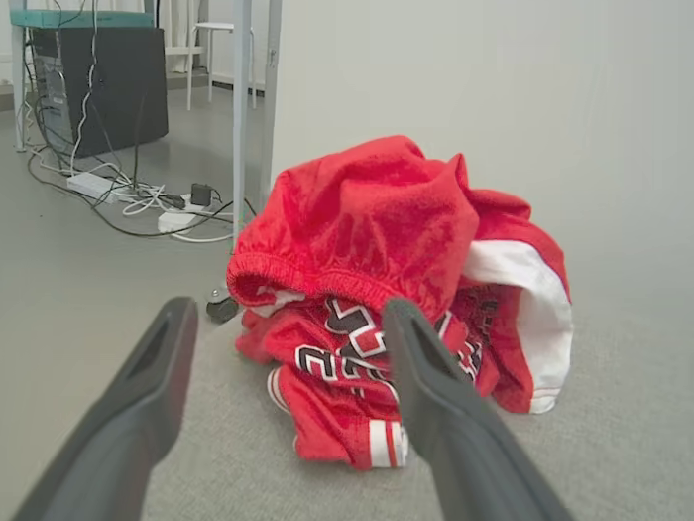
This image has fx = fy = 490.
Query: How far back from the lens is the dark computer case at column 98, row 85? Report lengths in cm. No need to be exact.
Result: 182
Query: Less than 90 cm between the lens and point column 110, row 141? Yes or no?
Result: No
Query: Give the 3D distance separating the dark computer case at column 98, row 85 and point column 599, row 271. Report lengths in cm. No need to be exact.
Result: 184
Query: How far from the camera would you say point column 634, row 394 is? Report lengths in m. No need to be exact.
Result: 0.35
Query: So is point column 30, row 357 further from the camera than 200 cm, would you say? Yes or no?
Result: No
